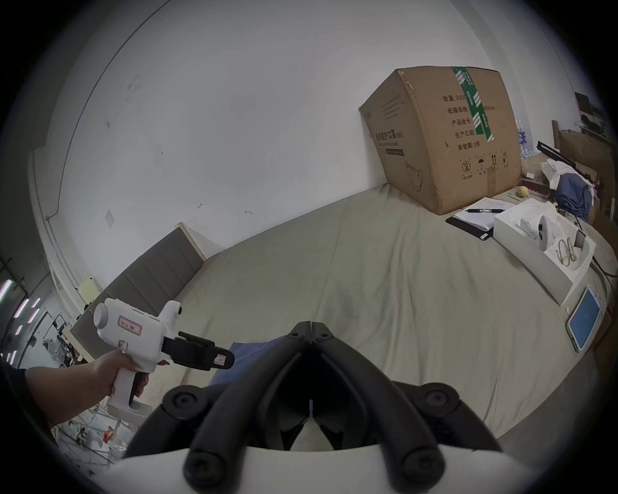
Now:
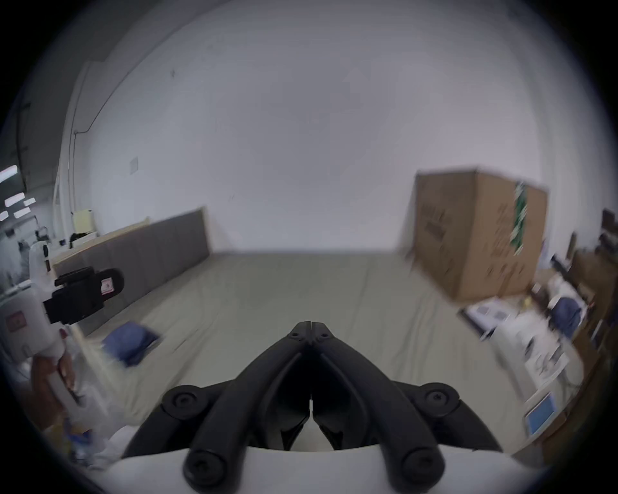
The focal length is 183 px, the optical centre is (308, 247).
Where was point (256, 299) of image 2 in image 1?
[242, 282]
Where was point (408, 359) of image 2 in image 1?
[395, 286]
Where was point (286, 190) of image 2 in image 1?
[243, 175]
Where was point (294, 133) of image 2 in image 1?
[228, 122]
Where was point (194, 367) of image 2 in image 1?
hidden
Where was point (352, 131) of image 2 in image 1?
[280, 94]
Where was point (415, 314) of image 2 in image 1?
[396, 239]
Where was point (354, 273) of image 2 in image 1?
[330, 223]
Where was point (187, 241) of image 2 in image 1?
[176, 259]
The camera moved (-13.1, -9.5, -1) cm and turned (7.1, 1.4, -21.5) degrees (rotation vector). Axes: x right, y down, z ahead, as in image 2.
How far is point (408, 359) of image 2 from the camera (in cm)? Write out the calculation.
In image 1: (395, 286)
Lens distortion: too large to triangulate
Depth ≈ 38.0 cm
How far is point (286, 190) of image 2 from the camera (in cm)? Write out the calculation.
In image 1: (243, 175)
Lens distortion: too large to triangulate
Depth ≈ 114.9 cm
